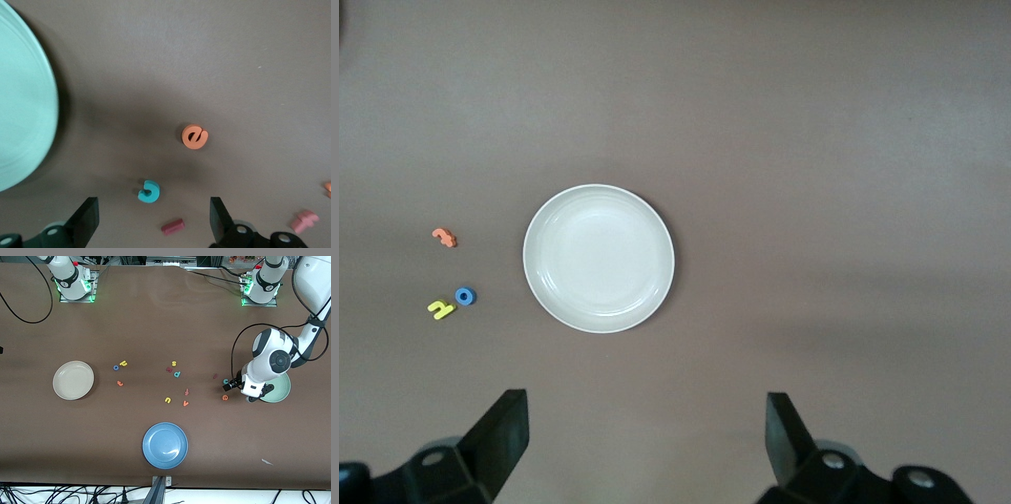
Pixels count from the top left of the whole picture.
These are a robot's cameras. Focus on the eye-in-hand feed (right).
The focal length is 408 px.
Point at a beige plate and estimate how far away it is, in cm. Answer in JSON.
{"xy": [598, 258], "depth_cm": 55.0}
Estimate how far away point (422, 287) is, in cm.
57.8
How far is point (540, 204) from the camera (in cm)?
54.3
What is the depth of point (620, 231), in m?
0.539
